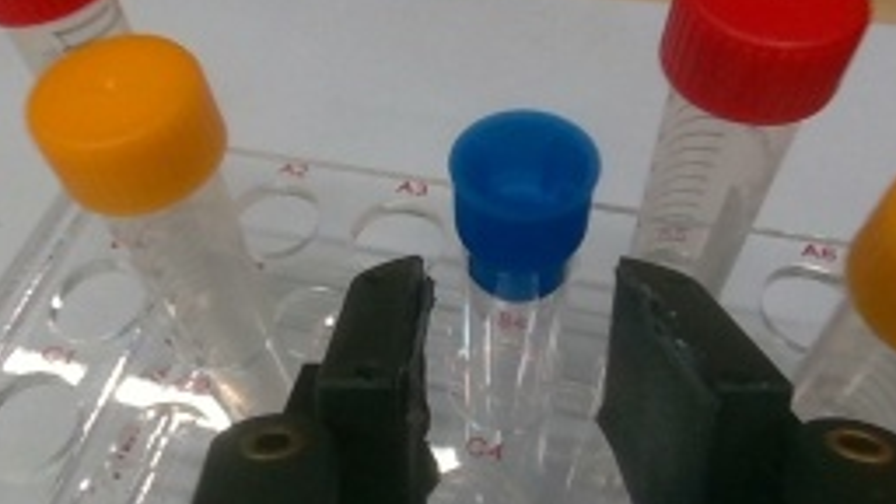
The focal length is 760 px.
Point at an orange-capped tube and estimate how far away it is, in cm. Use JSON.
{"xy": [127, 131], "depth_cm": 8.3}
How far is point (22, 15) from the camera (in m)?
0.101
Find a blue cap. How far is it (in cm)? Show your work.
Position in the image: (523, 155)
Opposite edges: (523, 110), (523, 299)
Span in pixels = 299 - 110 = 189 px
Real span ≈ 2.2 cm
Distance from the camera = focal length * real span / span in pixels = 760 * 2.2 / 189 = 8.8 cm
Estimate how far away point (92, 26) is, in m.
0.106
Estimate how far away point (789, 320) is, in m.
0.203
